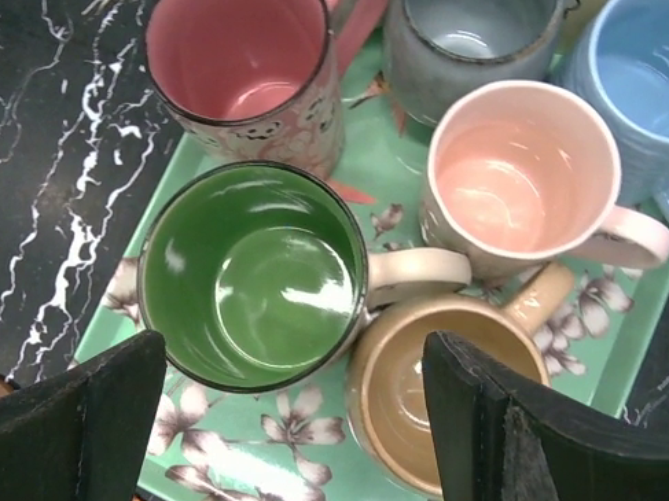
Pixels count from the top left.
Q: The spot at <21, 471>: more than 100 millimetres from the lens or not? Write 1 for yes and 0 for no.
A: 0
Q: What's the range from the camera to the spot at <377, 290>? I need it in mm. Spell it out.
A: two hundred fifty-one millimetres
Q: Say how far the spot at <285, 229> is from the spot at <242, 310>. I need it in mm. Spell it out.
A: fifty-six millimetres
Q: How far off is the spot at <234, 117> from whoever took this picture? I need it in mm. Spell it out.
A: three hundred forty-four millimetres
Q: I'd like the distance from the camera to the spot at <242, 310>. I need it in mm. Spell it out.
A: three hundred twenty-seven millimetres
